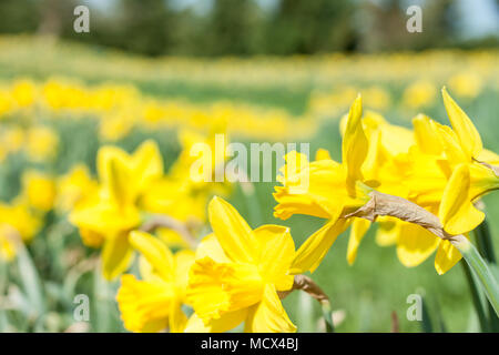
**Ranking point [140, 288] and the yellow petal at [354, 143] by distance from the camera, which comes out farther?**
point [140, 288]

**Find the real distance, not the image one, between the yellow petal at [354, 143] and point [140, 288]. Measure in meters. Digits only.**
0.157

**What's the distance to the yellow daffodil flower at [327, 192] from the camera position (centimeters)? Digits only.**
35.4

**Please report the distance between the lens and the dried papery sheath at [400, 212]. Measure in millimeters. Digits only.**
337

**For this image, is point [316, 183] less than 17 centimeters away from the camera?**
No

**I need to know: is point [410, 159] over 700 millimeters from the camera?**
No

